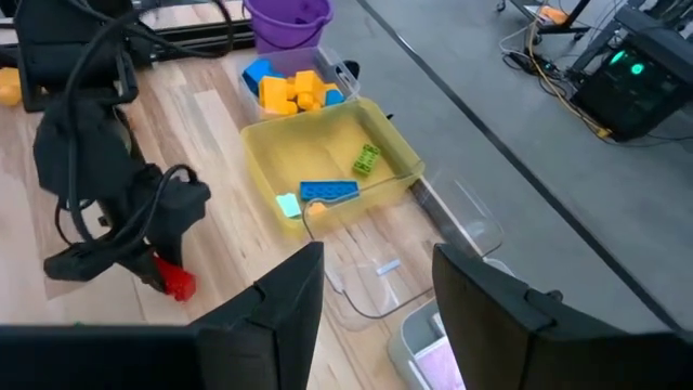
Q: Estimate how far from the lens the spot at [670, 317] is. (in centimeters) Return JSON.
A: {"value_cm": 165.6}
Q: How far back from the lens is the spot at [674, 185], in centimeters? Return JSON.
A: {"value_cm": 225.2}
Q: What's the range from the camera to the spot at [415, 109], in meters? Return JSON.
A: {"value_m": 2.147}
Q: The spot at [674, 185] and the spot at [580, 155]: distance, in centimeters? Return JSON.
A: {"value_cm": 64.6}
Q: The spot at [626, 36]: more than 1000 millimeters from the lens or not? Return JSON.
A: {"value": true}
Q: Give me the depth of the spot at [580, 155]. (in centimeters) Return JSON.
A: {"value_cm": 223.4}
